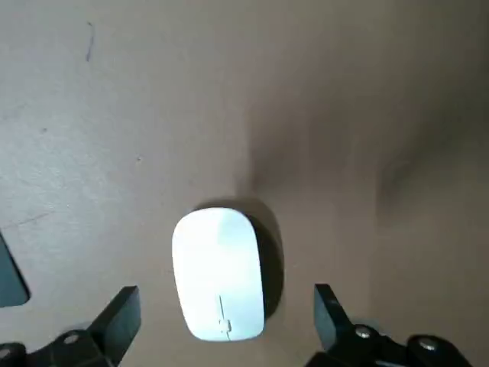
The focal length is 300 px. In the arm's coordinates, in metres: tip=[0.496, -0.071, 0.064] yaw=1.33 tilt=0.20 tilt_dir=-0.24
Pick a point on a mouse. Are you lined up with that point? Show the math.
Mouse: pixel (215, 242)
Going straight down, the gripper lands at: (232, 245)
Gap right in the image ≈ -0.013 m
Gap up in the image ≈ 0.001 m
Image right, in the arm's axes = (cos(yaw), sin(yaw)) = (cos(1.33), sin(1.33)) = (0.238, 0.971)
Image up, in the arm's axes = (-sin(yaw), cos(yaw)) = (-0.971, 0.238)
Move = gap right × image right + gap up × image up = -0.013 × (0.238, 0.971) + 0.001 × (-0.971, 0.238) = (-0.004, -0.012) m
Goal = tip + move = (0.496, -0.071) + (-0.004, -0.012) = (0.492, -0.083) m
Length of the move = √((-0.004)² + (-0.012)²) = 0.013 m
Lined up (within 0.02 m)? 0.013 < 0.02, so yes
